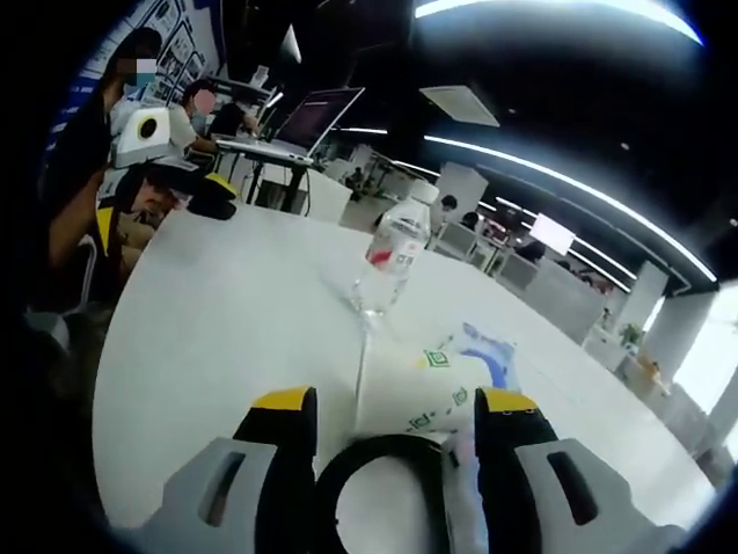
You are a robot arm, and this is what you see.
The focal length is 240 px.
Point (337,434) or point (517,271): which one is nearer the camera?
Point (337,434)
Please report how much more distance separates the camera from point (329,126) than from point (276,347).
About 35 centimeters
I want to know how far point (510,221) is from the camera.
About 356 centimeters
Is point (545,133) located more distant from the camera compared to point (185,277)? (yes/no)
Yes
